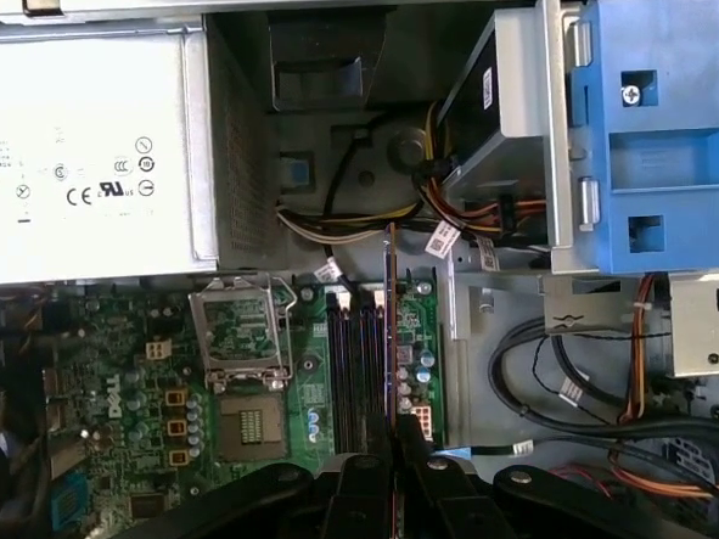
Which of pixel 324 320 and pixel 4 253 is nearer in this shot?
pixel 4 253

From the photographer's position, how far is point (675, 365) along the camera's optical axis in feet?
0.498

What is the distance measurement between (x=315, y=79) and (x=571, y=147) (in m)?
0.085

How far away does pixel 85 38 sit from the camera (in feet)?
0.496

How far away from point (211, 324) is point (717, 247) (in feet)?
0.825

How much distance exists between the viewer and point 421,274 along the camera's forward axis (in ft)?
1.003

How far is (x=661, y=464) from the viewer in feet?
0.819

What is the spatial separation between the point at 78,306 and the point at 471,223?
0.242 meters

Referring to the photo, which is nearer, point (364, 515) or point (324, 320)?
point (364, 515)

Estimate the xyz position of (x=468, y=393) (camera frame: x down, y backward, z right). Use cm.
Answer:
(8.1, -31.2, 7.1)

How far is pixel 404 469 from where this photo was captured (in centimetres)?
12.5

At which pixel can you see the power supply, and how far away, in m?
[79, 153], 0.152 m

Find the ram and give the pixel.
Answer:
(391,336)

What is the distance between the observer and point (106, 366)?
294 millimetres

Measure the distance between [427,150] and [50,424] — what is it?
27.8 centimetres

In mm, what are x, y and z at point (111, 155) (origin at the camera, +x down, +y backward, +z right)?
(-36, -152, -79)

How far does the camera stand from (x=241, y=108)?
20.1 centimetres

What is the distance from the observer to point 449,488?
0.338ft

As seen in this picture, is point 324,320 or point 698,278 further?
point 324,320
